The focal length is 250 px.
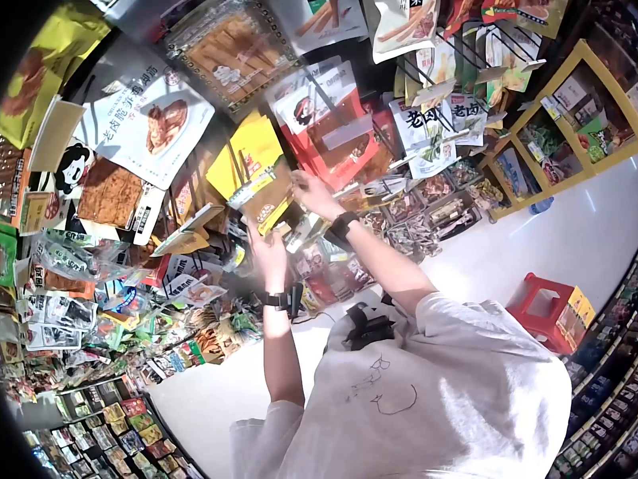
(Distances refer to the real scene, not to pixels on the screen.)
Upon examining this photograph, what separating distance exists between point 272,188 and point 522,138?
3.179 feet

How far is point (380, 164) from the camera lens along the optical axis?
28.89 inches

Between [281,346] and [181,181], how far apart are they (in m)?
0.421

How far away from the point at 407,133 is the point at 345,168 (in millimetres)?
247

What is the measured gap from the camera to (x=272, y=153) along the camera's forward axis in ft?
1.577

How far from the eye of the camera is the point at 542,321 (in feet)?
3.252

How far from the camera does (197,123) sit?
1.050 ft

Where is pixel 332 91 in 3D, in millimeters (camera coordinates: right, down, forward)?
(19, -295, 425)

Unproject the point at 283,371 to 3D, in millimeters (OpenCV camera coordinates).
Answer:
(-72, 247, 412)

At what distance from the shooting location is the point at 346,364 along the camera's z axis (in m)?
0.366

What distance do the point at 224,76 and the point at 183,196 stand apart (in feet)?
1.109

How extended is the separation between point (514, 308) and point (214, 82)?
5.334 feet

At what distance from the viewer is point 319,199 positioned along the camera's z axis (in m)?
0.501

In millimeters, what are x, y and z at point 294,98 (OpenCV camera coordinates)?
(-52, -257, 395)

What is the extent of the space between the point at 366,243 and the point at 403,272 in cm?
8.8

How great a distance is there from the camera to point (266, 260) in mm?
473

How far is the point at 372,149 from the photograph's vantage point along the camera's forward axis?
1.972 feet

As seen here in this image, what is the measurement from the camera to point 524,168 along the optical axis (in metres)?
0.834
